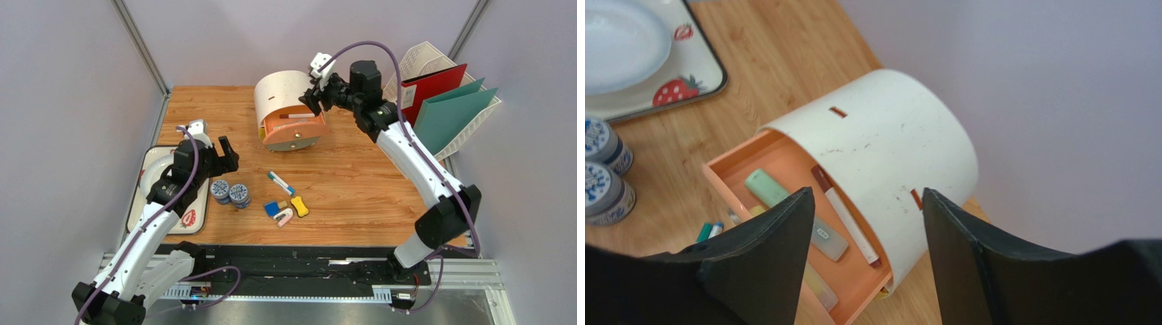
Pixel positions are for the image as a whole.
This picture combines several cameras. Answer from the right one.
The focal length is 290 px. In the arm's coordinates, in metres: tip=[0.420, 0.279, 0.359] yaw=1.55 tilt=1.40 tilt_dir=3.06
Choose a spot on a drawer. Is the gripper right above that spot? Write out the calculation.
Drawer: at (788, 159)
Where the gripper would land: (793, 277)
Error right in the picture ≈ -0.038 m
Error up in the picture ≈ 0.095 m
Picture right, in the arm's axes = (cos(yaw), sin(yaw)) = (cos(1.55), sin(1.55)) = (0.021, 1.000)
Picture up, in the arm's axes = (-sin(yaw), cos(yaw)) = (-1.000, 0.021)
Move = error right × picture right + error up × picture up = -0.038 × (0.021, 1.000) + 0.095 × (-1.000, 0.021) = (-0.096, -0.036) m
Goal = tip + move = (0.420, 0.279) + (-0.096, -0.036) = (0.324, 0.243) m
Length of the move = √((-0.096)² + (-0.036)²) = 0.103 m
Lined up (within 0.02 m)? 0.103 ≥ 0.02, so no
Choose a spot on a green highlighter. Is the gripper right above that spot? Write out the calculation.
Green highlighter: at (771, 188)
Where the gripper would land: (793, 277)
Error right in the picture ≈ -0.049 m
Error up in the picture ≈ 0.055 m
Picture right, in the arm's axes = (cos(yaw), sin(yaw)) = (cos(1.55), sin(1.55)) = (0.021, 1.000)
Picture up, in the arm's axes = (-sin(yaw), cos(yaw)) = (-1.000, 0.021)
Move = error right × picture right + error up × picture up = -0.049 × (0.021, 1.000) + 0.055 × (-1.000, 0.021) = (-0.056, -0.048) m
Goal = tip + move = (0.420, 0.279) + (-0.056, -0.048) = (0.364, 0.231) m
Length of the move = √((-0.056)² + (-0.048)²) = 0.074 m
Lined up (within 0.02 m)? 0.074 ≥ 0.02, so no
